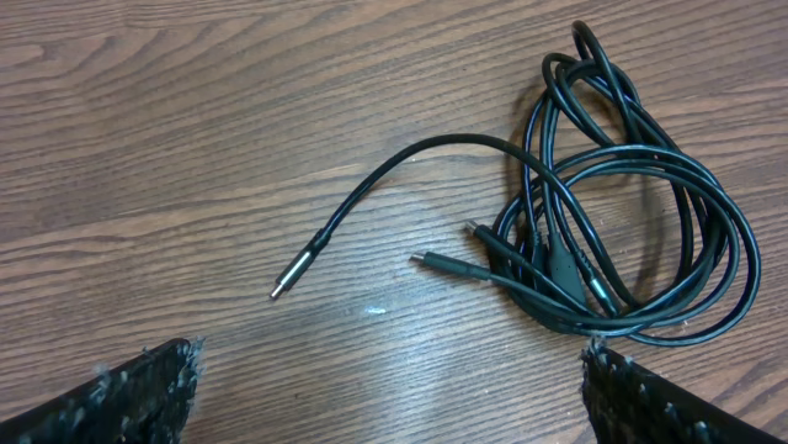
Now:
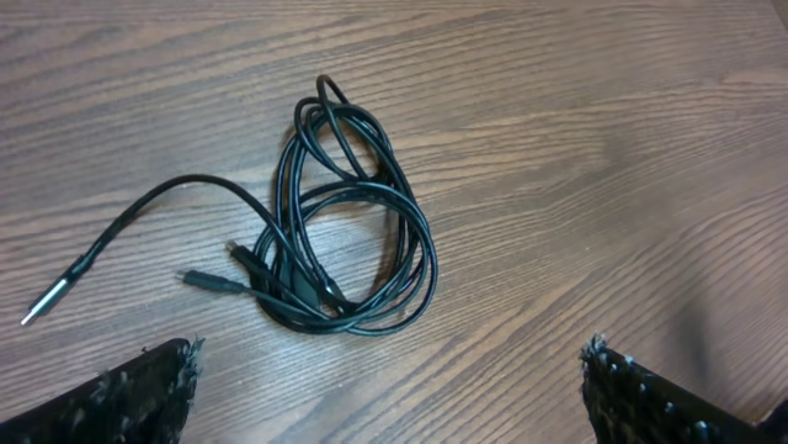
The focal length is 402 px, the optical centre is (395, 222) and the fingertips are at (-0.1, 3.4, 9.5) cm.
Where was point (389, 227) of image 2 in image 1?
[649, 212]
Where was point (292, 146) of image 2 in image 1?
[540, 107]
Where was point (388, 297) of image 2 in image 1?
[688, 295]
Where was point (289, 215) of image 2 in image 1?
[543, 187]
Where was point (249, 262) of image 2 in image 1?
[497, 243]
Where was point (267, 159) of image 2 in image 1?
[498, 131]
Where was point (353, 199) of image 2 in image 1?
[617, 170]
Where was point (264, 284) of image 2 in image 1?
[513, 272]
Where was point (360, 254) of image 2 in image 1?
[615, 244]
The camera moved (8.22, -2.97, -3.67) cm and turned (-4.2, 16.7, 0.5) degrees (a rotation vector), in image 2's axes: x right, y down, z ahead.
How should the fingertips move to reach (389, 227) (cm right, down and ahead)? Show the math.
In image 1: (649, 212)
Lens distortion: small
With the camera's turn undone = (649, 212) rotated by (4.2, -16.7, -0.5) degrees = (508, 184)
Parallax in x = 508 - 389 = 119 px
Pixels from centre = 508 - 395 = 113 px
Depth = (focal length · move right - pixels from centre · move ahead) / parallax = (402 · 8.22 - 113 · (-3.67)) / 119 = (3304.44 - (-414.71)) / 119 = 3719.15 / 119 = 31.3 cm
Right of the camera = (x - centre x) · depth / focal length = (389 - 395) · 31.3 / 402 = -0.5 cm
Down from the camera = (y - centre y) · depth / focal length = (227 - 222) · 31.3 / 402 = 0.4 cm
Offset = (right, down, depth) - fingertips = (-0.5, 0.4, 31.3) - (-0.1, 3.4, 9.5) = (-0.4, -3.0, 21.8) cm
Between the fingers? no
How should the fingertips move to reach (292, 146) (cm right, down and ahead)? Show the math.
In image 1: (540, 107)
Lens distortion: small
With the camera's turn undone = (540, 107) rotated by (4.2, -16.7, -0.5) degrees = (418, 81)
Parallax in x = 418 - 292 = 126 px
Pixels from centre = 418 - 395 = 23 px
Depth = (focal length · move right - pixels from centre · move ahead) / parallax = (402 · 8.22 - 23 · (-3.67)) / 126 = (3304.44 - (-84.41)) / 126 = 3388.85 / 126 = 26.9 cm
Right of the camera = (x - centre x) · depth / focal length = (292 - 395) · 26.9 / 402 = -6.9 cm
Down from the camera = (y - centre y) · depth / focal length = (146 - 222) · 26.9 / 402 = -5.1 cm
Offset = (right, down, depth) - fingertips = (-6.9, -5.1, 26.9) - (-0.1, 3.4, 9.5) = (-6.8, -8.5, 17.4) cm
Between the fingers? no
